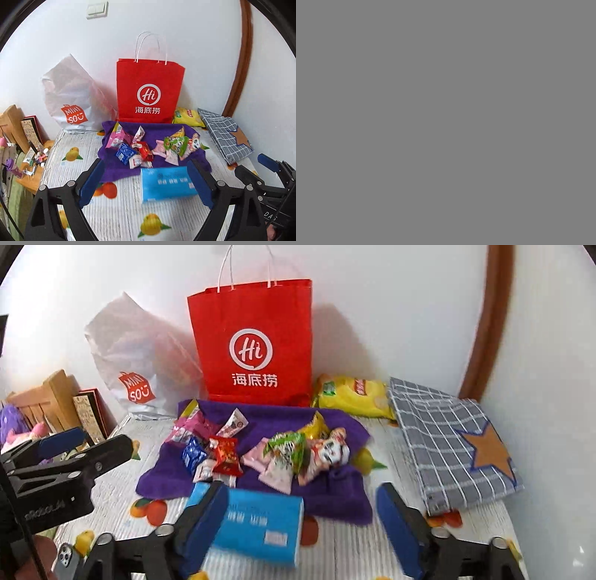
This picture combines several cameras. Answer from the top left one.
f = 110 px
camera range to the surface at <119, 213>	0.222 metres
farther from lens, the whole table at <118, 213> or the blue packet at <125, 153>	The blue packet
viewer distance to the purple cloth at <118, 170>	0.284 metres
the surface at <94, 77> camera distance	0.426 metres
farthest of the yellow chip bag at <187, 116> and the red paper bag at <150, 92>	The yellow chip bag
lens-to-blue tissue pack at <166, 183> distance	0.246 metres
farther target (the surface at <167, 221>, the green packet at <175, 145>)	The green packet at <175, 145>
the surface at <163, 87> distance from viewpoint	0.375 metres
